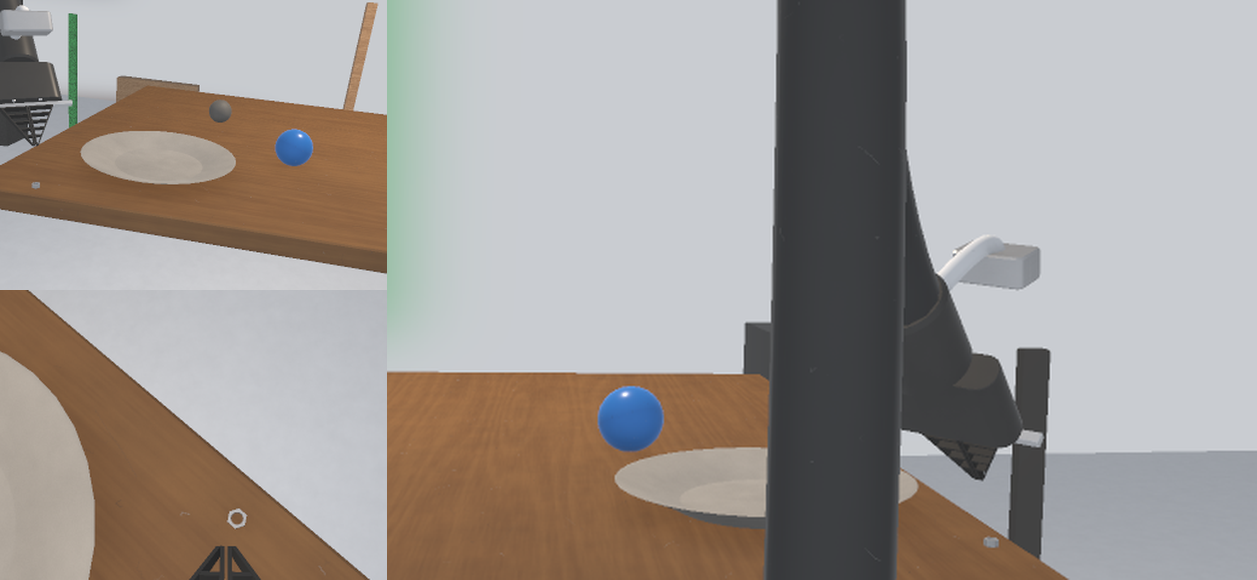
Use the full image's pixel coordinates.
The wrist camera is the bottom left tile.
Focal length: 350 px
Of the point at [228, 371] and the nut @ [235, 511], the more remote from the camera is the point at [228, 371].
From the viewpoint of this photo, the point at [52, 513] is 19.0 centimetres away.
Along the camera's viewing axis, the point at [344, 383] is 117.4 centimetres out.
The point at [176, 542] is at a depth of 18.9 centimetres.
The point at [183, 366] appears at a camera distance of 127.2 centimetres.
